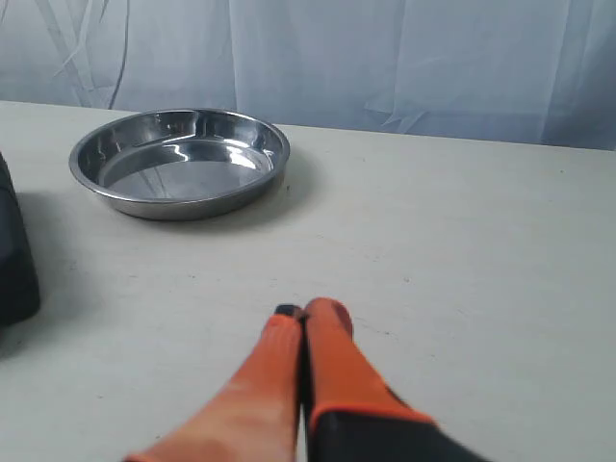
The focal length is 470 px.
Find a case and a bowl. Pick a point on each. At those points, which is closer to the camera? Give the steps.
Case: at (14, 254), depth ≈ 34.0 cm
Bowl: at (180, 160), depth ≈ 57.6 cm
Comparison: 34.0 < 57.6
Answer: case
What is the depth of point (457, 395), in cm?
31.0
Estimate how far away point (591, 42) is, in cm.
61.5
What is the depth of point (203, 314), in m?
0.363
